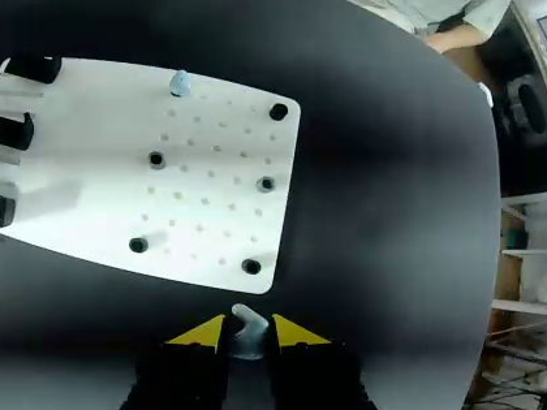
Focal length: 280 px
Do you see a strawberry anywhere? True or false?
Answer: false
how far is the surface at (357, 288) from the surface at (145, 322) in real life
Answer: ~7.0 inches
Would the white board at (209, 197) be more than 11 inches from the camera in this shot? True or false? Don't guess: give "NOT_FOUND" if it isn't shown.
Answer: false
